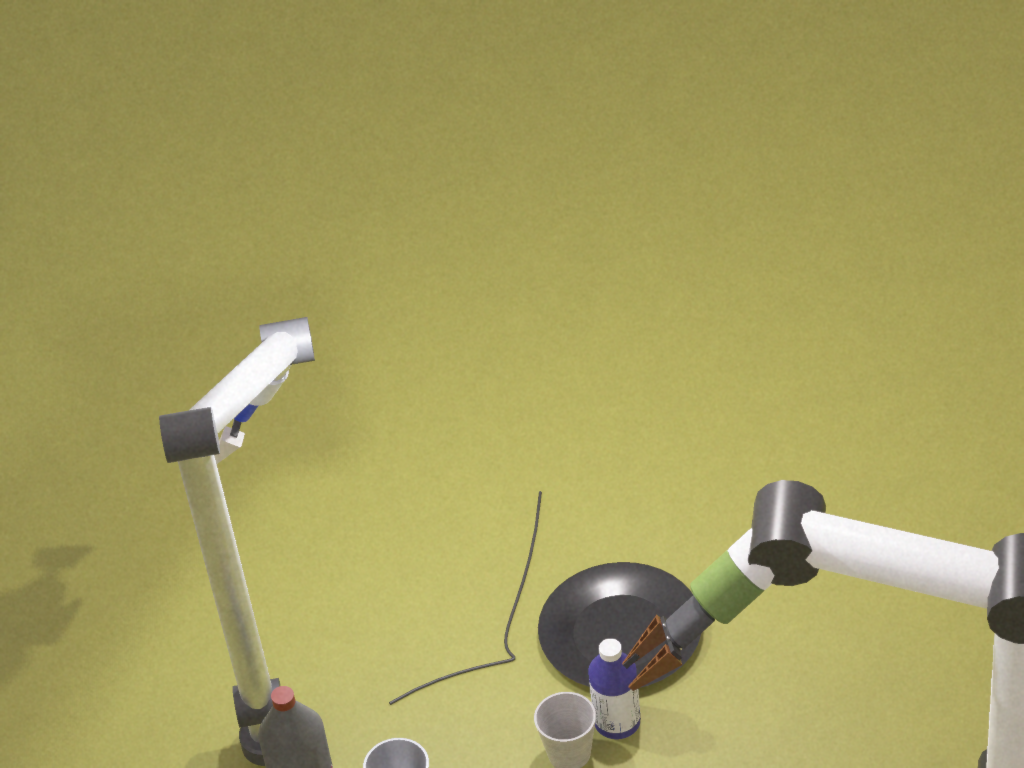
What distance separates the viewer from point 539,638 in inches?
163.41

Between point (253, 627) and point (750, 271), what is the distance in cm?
121.3

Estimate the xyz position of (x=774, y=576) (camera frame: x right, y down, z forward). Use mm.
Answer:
(334, 245, 3638)

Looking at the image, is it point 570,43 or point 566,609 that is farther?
point 570,43

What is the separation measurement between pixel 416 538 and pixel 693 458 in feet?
1.46

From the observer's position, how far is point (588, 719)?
3995 millimetres

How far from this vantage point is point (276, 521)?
4.38 meters

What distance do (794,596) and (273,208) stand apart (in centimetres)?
123.3

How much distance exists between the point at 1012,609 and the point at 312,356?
1.01 m

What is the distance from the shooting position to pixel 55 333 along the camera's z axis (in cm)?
470.9

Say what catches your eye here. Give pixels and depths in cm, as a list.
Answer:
- cup (566, 728): 403.2 cm

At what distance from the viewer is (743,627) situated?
4.16 meters

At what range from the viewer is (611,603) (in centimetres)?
420.3

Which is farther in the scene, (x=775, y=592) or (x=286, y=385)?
(x=286, y=385)

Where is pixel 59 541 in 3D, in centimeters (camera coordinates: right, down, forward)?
(-69.4, 24.2, 438.8)

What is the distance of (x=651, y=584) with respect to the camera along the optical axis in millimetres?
4212

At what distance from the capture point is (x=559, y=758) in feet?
13.05

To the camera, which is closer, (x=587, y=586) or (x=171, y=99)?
(x=587, y=586)
